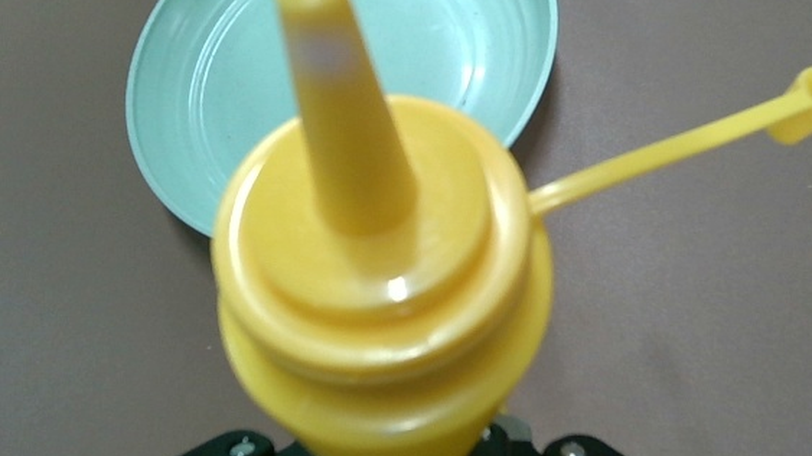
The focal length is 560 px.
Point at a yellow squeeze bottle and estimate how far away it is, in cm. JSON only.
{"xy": [382, 253], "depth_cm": 6.4}
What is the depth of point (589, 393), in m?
0.20
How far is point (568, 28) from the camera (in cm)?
25.7
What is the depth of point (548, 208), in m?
0.12
